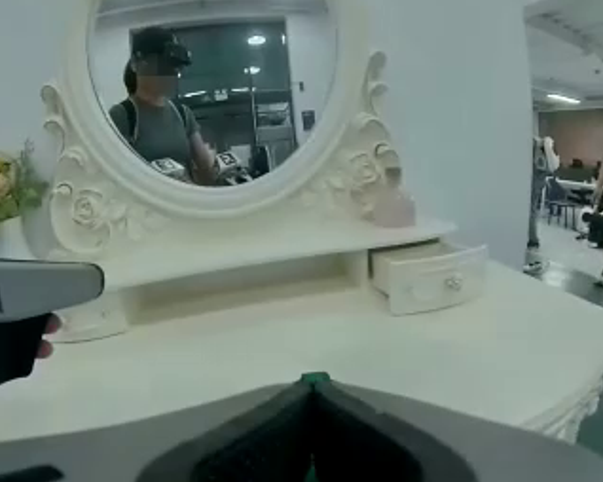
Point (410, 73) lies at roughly 524 millimetres from the camera.
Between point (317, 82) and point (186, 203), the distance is 339 millimetres.
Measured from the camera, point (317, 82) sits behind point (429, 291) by 156 millimetres.
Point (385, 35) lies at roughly 491 millimetres from the camera.
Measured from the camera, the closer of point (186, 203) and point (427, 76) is point (186, 203).
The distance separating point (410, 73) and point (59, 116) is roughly 663 millimetres.
